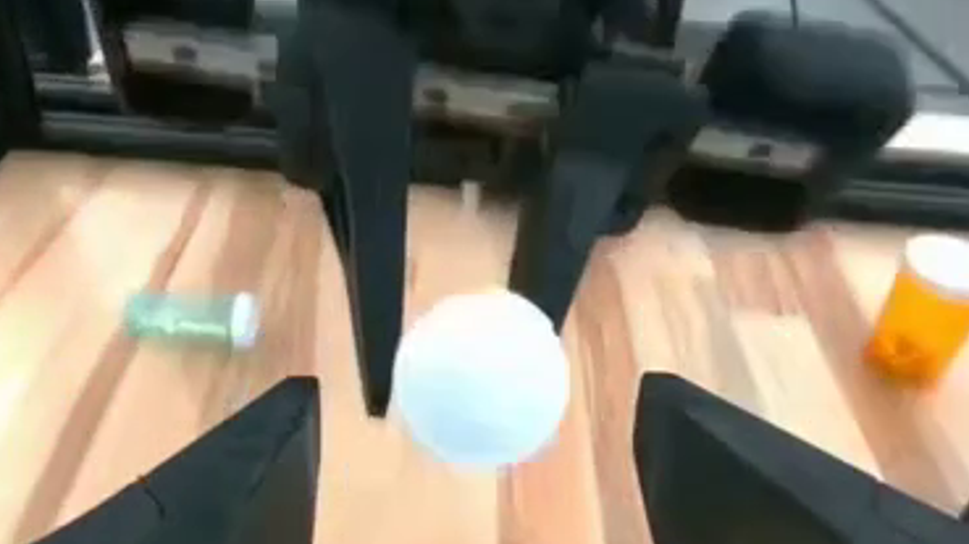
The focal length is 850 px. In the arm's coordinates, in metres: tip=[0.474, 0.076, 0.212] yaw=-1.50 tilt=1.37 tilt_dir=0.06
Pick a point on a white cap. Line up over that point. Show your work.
White cap: pixel (476, 379)
Where the gripper would land: below the image
Error right in the image ≈ 0.000 m
Error up in the image ≈ 0.012 m
Image right, in the arm's axes = (cos(yaw), sin(yaw)) = (cos(-1.50), sin(-1.50)) = (0.071, -0.997)
Image up, in the arm's axes = (-sin(yaw), cos(yaw)) = (0.997, 0.071)
Move = error right × image right + error up × image up = 0.000 × (0.071, -0.997) + 0.012 × (0.997, 0.071) = (0.012, 0.001) m
Goal = tip + move = (0.474, 0.076) + (0.012, 0.001) = (0.486, 0.077) m
Length of the move = √(0.012² + 0.001²) = 0.012 m
Lined up before the move (within 0.02 m)? 0.012 < 0.02, so yes
